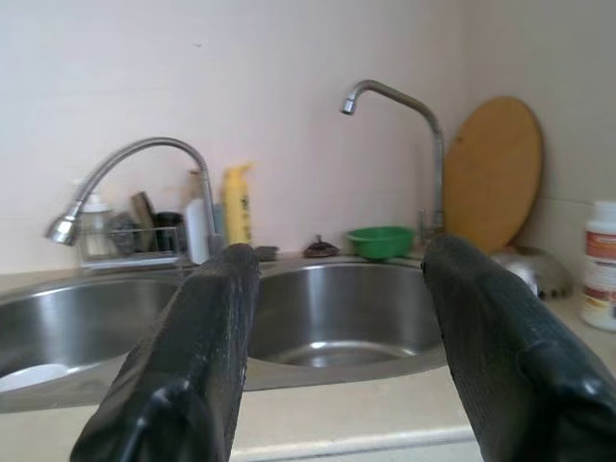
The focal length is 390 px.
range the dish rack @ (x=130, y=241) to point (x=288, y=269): 33.2 centimetres
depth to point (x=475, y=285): 7.2 centimetres
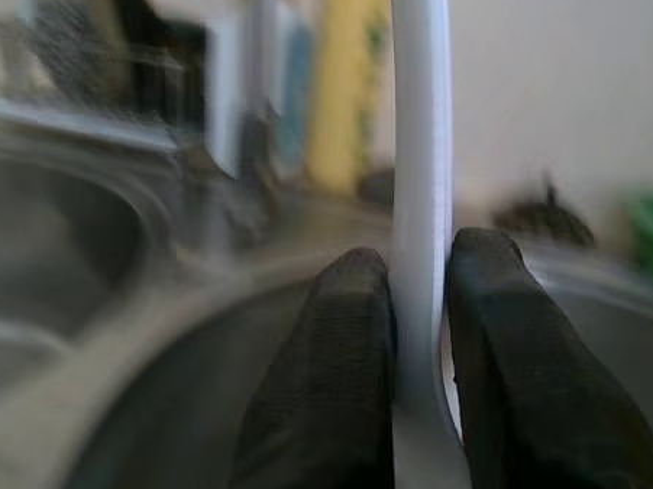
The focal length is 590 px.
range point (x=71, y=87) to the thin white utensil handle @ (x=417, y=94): 46.4 centimetres
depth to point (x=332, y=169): 45.7 centimetres
